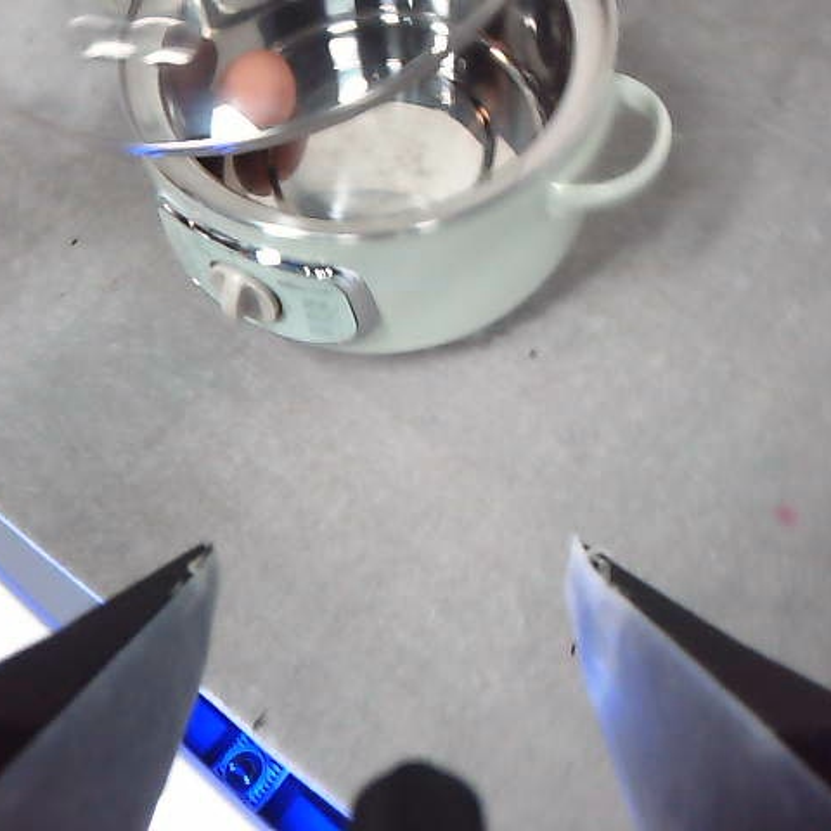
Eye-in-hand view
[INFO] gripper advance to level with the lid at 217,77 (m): 0.341
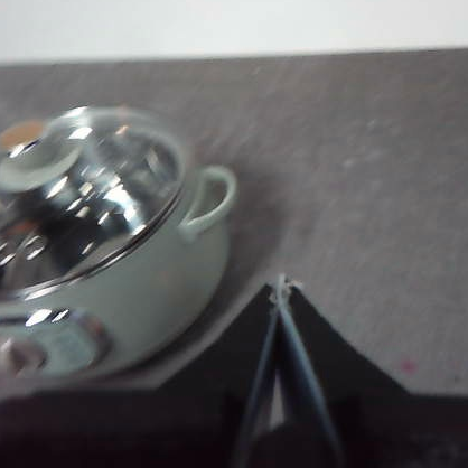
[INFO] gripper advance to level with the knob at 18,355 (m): 0.190
